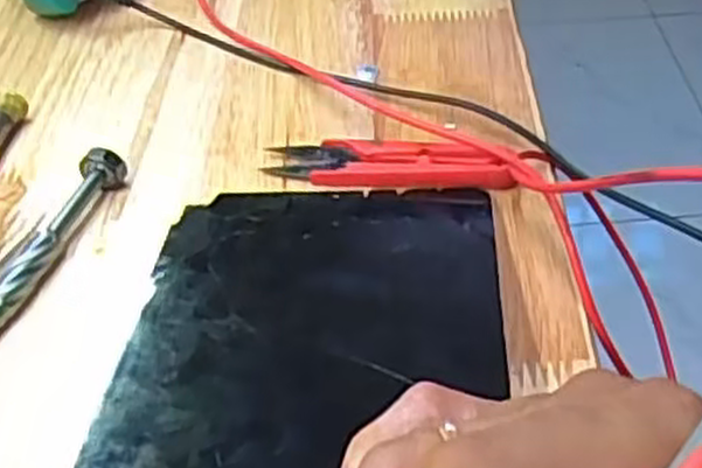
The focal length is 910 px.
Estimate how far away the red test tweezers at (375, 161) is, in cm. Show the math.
Edge pixels: (262, 169), (511, 176)
True size parallel to the image plane ≈ 10.0 cm
Size in pixels = sqrt((511 - 262)^2 + (176 - 169)^2) = 249 px
Depth = focal length * true size / size in pixels = 910 * 10.0 / 249 = 36.5 cm
